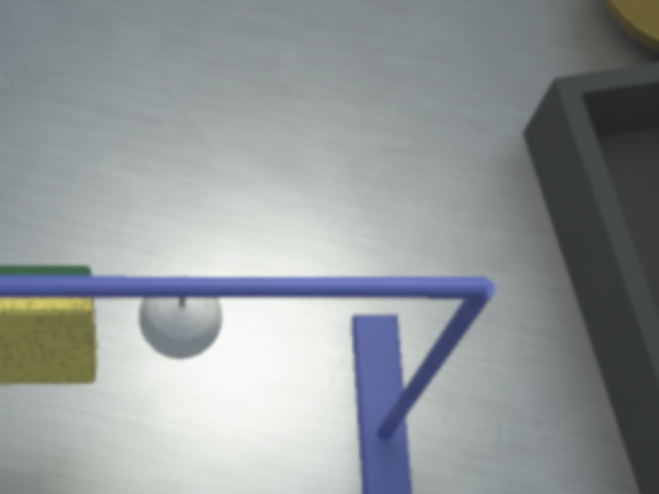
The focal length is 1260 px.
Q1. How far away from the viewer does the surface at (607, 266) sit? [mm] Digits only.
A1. 809

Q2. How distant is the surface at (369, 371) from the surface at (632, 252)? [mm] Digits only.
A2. 179

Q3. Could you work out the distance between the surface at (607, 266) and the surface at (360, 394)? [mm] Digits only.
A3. 175

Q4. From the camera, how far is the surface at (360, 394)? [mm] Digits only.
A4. 803

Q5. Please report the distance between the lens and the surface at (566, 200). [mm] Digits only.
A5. 855

